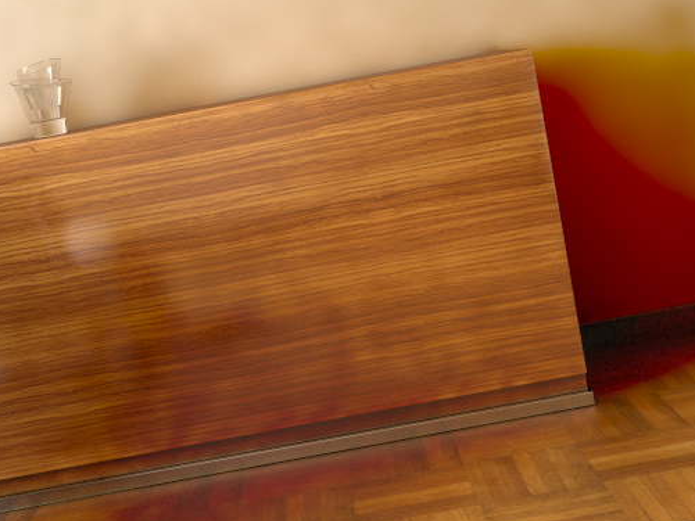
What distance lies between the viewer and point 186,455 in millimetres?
3103

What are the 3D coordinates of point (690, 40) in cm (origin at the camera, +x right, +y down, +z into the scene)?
(95, -61, 339)

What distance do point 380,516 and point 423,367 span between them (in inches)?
20.3

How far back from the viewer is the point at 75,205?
2963 millimetres

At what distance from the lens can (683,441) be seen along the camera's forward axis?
2756mm

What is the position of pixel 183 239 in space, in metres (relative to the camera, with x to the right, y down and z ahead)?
(-0.40, -0.05, 2.99)

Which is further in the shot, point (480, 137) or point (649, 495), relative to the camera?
point (480, 137)

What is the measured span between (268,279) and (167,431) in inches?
18.0

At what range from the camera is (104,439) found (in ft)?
10.0

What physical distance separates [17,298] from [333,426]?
843mm

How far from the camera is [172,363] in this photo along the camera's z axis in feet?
9.96

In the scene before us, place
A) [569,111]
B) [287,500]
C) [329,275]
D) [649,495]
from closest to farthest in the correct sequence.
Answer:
[649,495]
[287,500]
[329,275]
[569,111]

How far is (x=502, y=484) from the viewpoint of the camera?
269cm

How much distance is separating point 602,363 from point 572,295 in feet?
1.52

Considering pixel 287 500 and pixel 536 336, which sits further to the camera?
pixel 536 336

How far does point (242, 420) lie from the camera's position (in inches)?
121

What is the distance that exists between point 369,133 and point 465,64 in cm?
29

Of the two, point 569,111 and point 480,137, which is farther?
point 569,111

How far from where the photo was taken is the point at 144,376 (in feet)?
9.97

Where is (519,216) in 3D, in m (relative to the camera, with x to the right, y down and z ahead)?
(0.42, -0.11, 3.01)

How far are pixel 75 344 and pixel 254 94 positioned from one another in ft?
2.81

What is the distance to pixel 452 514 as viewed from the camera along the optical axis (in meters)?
2.58

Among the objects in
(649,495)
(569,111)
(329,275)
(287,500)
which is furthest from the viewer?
(569,111)
